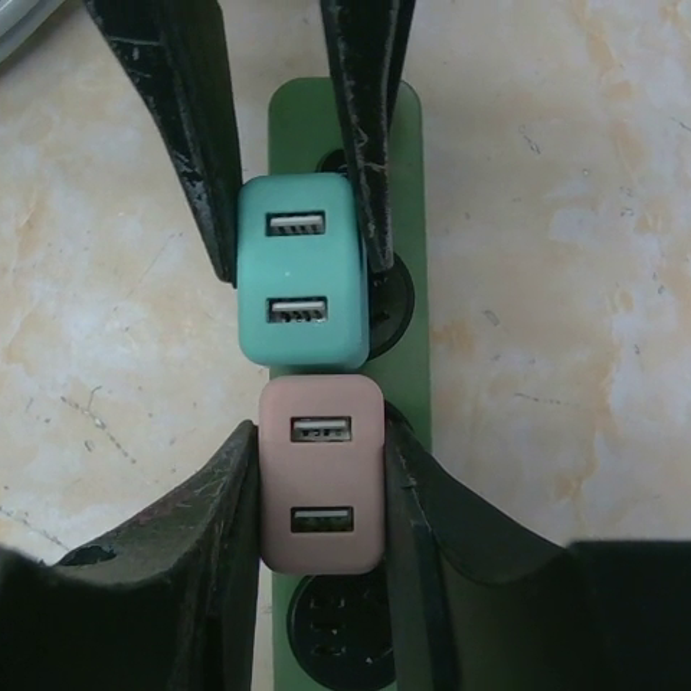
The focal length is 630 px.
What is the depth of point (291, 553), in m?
0.123
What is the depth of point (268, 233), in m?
0.130
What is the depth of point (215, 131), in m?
0.119
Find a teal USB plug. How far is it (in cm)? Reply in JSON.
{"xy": [303, 272], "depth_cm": 12.7}
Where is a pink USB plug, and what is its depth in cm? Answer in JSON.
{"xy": [318, 409], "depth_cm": 12.7}
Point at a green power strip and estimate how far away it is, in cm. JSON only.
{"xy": [307, 136], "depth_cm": 17.8}
